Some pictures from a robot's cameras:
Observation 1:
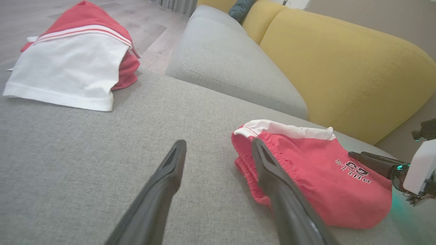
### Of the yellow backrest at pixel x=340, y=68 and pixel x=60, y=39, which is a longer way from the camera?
yellow backrest at pixel x=340, y=68

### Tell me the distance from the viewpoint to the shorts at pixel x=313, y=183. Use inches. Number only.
6.1

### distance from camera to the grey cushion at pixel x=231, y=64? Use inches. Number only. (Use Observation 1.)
23.6

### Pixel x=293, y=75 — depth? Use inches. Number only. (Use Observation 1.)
34.6

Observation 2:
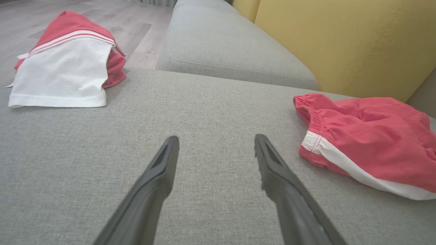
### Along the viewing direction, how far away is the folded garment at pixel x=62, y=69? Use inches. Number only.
10.0

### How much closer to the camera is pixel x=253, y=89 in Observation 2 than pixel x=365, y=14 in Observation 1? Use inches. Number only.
20.1

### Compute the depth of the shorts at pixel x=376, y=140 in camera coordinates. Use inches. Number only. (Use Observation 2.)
8.5

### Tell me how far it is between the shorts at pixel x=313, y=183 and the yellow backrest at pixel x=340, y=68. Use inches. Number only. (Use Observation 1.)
26.4

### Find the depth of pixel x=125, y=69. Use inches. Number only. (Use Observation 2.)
14.7

